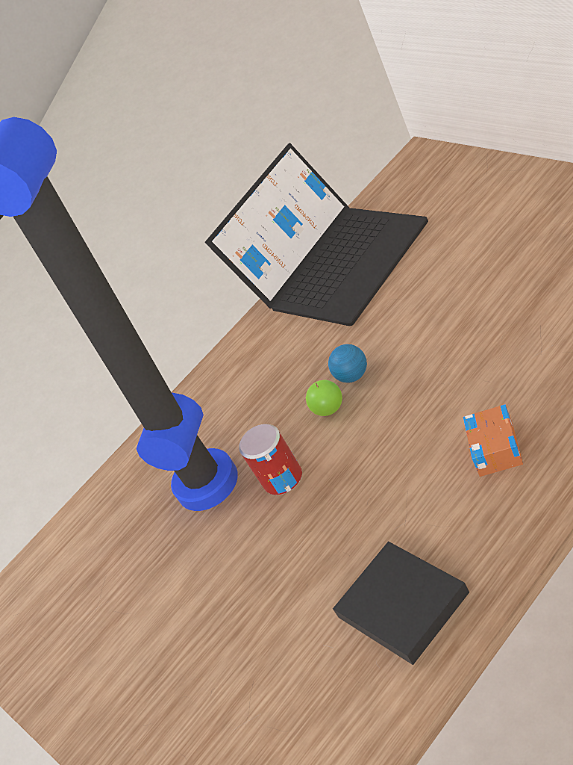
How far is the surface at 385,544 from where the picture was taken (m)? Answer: 1.65
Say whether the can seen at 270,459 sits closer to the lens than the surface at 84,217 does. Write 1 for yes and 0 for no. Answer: 1
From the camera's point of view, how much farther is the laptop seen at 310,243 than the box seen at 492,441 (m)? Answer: 0.57
